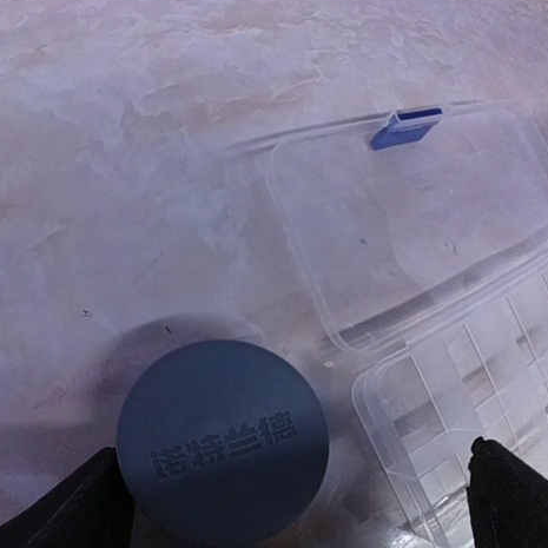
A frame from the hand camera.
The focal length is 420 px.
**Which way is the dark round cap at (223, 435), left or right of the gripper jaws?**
left

